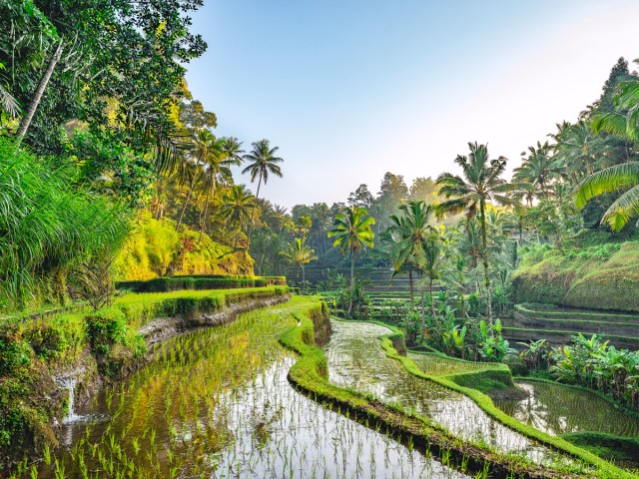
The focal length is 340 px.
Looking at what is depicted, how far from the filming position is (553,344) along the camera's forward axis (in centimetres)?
2022

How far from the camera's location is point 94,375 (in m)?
5.82

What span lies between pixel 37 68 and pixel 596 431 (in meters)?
16.0

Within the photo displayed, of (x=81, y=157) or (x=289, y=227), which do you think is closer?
(x=81, y=157)

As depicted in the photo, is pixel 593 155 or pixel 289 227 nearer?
pixel 593 155

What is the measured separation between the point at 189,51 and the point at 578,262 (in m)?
31.5

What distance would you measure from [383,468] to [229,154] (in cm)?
3354

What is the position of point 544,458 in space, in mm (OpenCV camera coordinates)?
(2920, 2842, 4383)

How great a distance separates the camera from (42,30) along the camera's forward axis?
540cm

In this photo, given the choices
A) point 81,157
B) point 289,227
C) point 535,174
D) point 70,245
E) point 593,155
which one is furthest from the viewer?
point 289,227

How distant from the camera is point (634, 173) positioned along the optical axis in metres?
10.6

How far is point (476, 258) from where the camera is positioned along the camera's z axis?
1159 inches

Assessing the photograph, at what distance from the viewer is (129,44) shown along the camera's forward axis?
7723mm

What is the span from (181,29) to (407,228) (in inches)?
693

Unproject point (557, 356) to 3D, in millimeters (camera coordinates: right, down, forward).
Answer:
(10405, 5126, 14766)

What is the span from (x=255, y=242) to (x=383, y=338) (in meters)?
36.0

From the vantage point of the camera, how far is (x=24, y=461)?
3.46m

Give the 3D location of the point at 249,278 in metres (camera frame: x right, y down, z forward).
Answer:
(-5.28, 2.96, 25.33)

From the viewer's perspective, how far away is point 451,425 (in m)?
5.73

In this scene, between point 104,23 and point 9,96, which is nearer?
point 9,96

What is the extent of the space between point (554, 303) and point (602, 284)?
13.9 feet

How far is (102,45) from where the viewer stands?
739 cm

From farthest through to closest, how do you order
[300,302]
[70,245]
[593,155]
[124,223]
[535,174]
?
[535,174]
[593,155]
[300,302]
[124,223]
[70,245]
